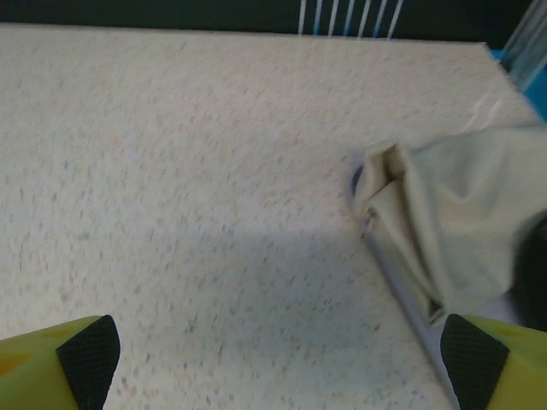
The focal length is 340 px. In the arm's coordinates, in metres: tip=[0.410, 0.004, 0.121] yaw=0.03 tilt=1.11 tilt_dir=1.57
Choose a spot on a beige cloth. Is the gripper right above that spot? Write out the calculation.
Beige cloth: at (453, 214)
Spot straight below the gripper: (268, 394)
Gap right in the picture ≈ 0.117 m
Gap up in the picture ≈ 0.097 m
Picture right, in the arm's axes = (cos(yaw), sin(yaw)) = (cos(0.03), sin(0.03)) = (1.000, 0.030)
Picture up, in the arm's axes = (-sin(yaw), cos(yaw)) = (-0.030, 1.000)
Move = gap right × picture right + gap up × picture up = 0.117 × (1.000, 0.030) + 0.097 × (-0.030, 1.000) = (0.114, 0.101) m
Target = tip + move = (0.410, 0.004) + (0.114, 0.101) = (0.524, 0.105) m
Distance to move = √(0.114² + 0.101²) = 0.152 m
Lined up (within 0.02 m)? 0.152 ≥ 0.02, so no
